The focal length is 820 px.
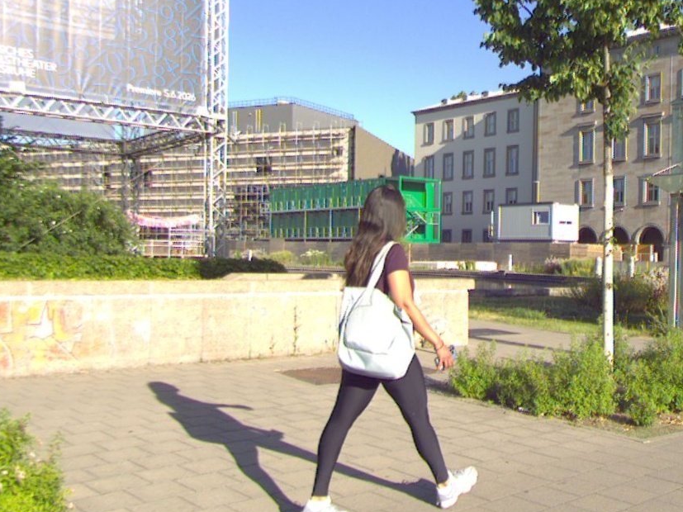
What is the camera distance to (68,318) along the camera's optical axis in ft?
29.4

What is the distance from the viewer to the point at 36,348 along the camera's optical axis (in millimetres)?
8819

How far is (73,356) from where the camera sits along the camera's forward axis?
29.6 ft

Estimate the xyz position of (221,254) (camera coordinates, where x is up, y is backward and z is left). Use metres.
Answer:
(0.01, -16.19, 2.21)

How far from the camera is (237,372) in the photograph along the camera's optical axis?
8.88 metres

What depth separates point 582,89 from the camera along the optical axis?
296 inches

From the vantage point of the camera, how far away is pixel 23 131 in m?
20.1

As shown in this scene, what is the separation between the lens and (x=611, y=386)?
26.6ft

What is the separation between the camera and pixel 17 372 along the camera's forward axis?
28.6 ft

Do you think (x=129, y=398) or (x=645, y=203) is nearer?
(x=129, y=398)

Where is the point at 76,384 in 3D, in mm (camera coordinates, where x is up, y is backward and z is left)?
(-1172, -8170, 2448)

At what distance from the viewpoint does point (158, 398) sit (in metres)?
7.49

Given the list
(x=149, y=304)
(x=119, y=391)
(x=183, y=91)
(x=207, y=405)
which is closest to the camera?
(x=207, y=405)

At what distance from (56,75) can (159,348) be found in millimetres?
7770

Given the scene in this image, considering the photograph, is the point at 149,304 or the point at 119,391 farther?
the point at 149,304

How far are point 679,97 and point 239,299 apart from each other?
9.26 metres

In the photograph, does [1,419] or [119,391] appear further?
[119,391]

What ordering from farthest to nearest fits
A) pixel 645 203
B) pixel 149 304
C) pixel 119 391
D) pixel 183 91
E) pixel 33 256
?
1. pixel 645 203
2. pixel 183 91
3. pixel 33 256
4. pixel 149 304
5. pixel 119 391

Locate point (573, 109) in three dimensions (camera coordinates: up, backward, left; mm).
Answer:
(12950, -73206, -21339)

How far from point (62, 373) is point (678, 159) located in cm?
1100

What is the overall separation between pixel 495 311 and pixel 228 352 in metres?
9.34

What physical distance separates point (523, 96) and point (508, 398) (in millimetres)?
3026

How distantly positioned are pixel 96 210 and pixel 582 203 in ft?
204
